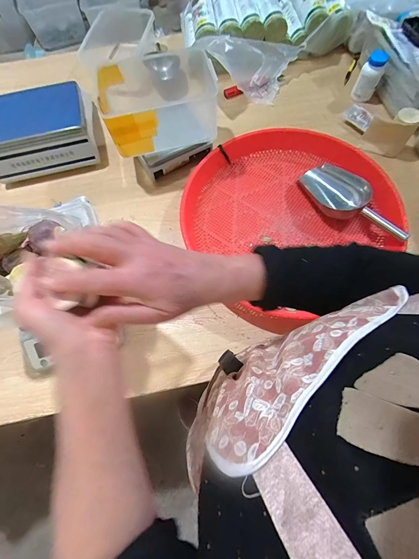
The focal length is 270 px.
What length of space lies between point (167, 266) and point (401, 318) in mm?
199

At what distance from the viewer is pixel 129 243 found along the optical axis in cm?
24.2

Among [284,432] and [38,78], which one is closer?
[284,432]

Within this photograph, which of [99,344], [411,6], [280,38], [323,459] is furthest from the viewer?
[280,38]

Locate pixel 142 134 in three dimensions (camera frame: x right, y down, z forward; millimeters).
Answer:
(-160, -343, 640)

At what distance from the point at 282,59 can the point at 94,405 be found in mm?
1074

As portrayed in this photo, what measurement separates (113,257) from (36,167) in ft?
2.28

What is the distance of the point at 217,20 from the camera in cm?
86.7

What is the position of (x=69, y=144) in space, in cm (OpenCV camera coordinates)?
(-37.4, -35.9, 71.8)

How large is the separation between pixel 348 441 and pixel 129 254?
0.21 meters

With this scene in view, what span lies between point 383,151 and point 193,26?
28.71 inches

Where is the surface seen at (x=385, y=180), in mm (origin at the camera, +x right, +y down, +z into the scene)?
(402, -227, 616)

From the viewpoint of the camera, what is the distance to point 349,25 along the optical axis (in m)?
0.81

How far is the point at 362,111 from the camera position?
0.77 m

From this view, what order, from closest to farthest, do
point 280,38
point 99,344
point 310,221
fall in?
point 99,344, point 310,221, point 280,38

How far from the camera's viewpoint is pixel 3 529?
3.605 feet

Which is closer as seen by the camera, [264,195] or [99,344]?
[99,344]

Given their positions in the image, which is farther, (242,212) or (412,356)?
(242,212)

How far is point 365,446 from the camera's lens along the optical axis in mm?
156

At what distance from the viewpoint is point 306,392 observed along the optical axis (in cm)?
20.5

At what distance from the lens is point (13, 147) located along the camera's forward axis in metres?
0.69

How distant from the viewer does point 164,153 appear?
0.69 m

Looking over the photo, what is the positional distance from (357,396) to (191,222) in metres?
0.55
